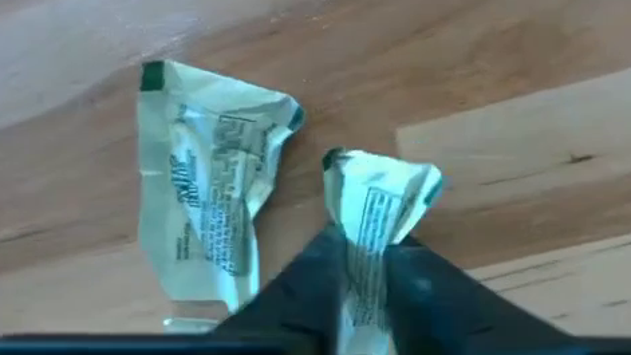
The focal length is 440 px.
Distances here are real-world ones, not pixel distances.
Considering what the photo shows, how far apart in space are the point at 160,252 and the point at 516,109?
8.3 centimetres

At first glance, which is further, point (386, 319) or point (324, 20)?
point (386, 319)

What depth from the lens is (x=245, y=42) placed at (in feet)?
0.270

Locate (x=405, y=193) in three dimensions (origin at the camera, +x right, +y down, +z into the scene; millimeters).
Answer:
(19, 3, 90)

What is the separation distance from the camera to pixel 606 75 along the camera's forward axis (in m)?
0.084

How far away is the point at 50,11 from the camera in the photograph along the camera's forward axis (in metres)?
0.080

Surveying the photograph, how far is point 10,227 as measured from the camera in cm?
10.3

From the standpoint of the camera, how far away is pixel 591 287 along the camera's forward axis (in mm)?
108

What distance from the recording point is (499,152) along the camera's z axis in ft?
0.300

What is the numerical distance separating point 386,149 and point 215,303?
5.9 cm

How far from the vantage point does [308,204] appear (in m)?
0.098

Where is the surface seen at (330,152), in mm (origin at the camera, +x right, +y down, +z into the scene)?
(3, -5, 91)

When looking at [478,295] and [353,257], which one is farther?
[353,257]

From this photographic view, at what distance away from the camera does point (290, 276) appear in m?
0.077

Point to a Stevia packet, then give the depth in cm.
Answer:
(374, 231), 9.3 cm

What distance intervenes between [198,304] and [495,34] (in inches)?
3.65
